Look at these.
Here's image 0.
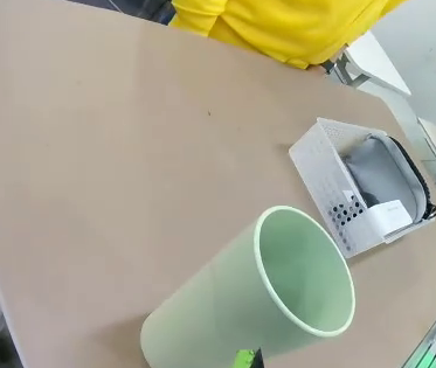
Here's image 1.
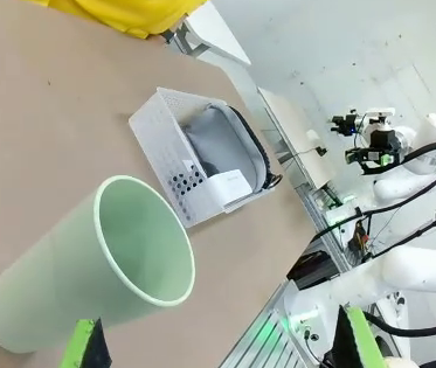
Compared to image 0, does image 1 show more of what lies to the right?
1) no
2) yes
2
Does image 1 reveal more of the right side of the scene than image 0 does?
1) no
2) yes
2
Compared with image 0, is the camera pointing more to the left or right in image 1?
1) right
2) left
1
